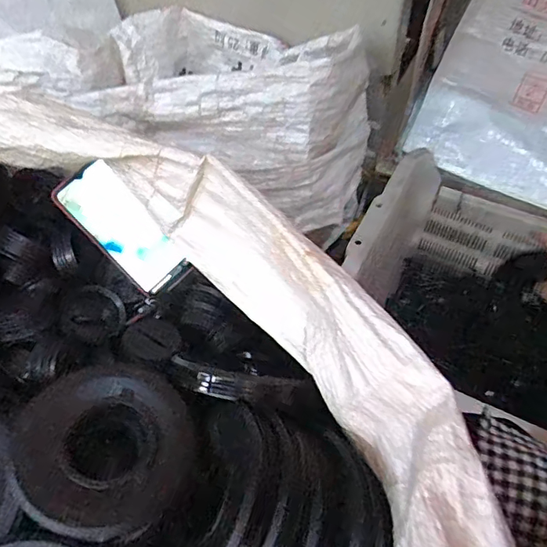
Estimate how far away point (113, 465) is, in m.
0.355
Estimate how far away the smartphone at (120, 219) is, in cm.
54.7
